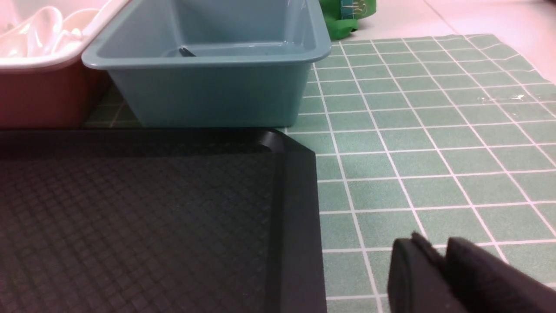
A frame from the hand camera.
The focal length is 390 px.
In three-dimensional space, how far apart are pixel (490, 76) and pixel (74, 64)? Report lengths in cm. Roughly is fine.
48
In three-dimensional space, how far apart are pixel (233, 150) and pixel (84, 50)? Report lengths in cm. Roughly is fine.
17
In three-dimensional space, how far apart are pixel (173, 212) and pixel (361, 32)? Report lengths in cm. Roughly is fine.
47
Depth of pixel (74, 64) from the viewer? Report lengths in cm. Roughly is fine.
40
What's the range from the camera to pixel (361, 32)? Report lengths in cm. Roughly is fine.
65
